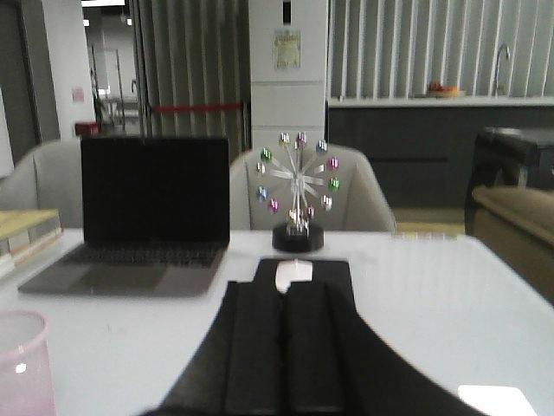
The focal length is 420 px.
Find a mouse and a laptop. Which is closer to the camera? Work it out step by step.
Mouse: at (291, 270), depth ≈ 66.4 cm
Laptop: at (157, 191), depth ≈ 84.0 cm
Depths: 66.4 < 84.0
Closer to the camera: mouse
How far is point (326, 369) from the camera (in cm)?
8.2
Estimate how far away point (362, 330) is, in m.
0.090
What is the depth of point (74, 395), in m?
0.453
